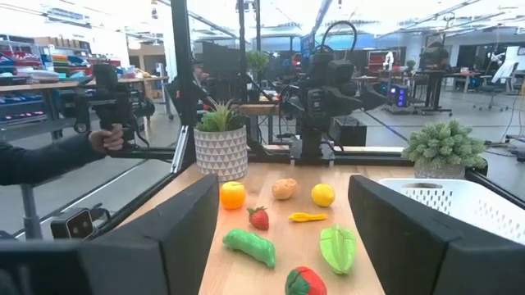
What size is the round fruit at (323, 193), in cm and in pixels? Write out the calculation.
Physical size ≈ 4.2 cm
Endpoints: (323, 183), (323, 206)
Size in the image = 206 − 183 = 23 px
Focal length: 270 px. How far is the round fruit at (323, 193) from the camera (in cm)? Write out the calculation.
Depth = focal length × physical size / size in the image = 270 × 4.2 / 23 = 49.3 cm
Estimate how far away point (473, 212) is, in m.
0.401
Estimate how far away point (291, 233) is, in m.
0.440
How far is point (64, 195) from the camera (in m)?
2.531
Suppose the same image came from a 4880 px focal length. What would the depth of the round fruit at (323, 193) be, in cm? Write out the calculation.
Depth = focal length × physical size / size in the image = 4880 × 4.2 / 23 = 891.1 cm
